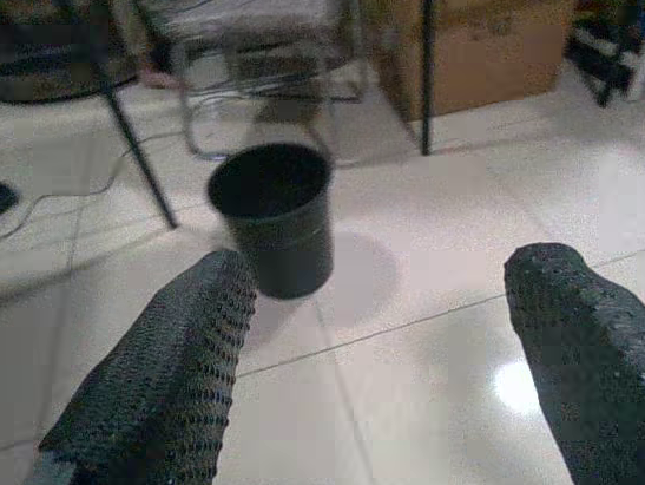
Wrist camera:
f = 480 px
Between the surface at (614, 63) and the bin at (272, 218), the one that lies farther from the camera is the surface at (614, 63).
Of the surface at (334, 273) and the surface at (441, 469), the more remote from the camera is the surface at (334, 273).
The distance from the camera to the surface at (468, 484) is 29.8 inches.
The surface at (248, 158) lies at roughly 39.5 inches from the camera.
From the lens, the surface at (169, 391) is about 2.5 inches away.
Looking through the camera, the surface at (412, 354) is about 36.0 inches away.
